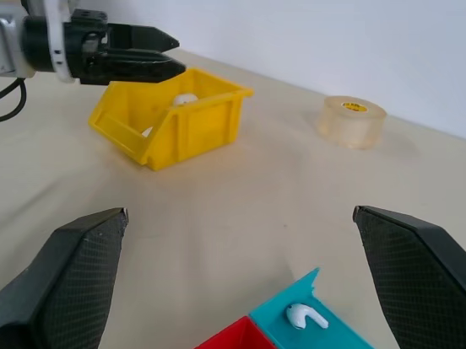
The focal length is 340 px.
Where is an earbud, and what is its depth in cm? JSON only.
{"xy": [298, 312], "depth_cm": 23.0}
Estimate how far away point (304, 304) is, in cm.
23.9
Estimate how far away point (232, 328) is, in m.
0.195
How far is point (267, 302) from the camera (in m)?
0.212
